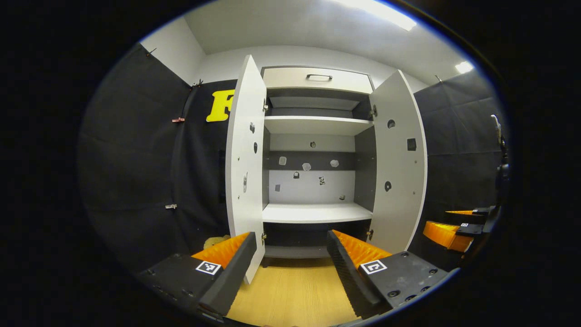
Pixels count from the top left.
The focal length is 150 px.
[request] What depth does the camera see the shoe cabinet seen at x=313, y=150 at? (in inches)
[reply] About 32.5 inches from the camera.
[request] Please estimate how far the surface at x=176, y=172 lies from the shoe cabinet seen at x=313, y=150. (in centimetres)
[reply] I get 95.4 centimetres.
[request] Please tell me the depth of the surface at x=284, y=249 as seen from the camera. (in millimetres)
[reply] About 642 millimetres from the camera.
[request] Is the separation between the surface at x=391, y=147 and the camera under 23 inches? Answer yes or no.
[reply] Yes
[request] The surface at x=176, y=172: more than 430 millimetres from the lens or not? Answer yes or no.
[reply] Yes
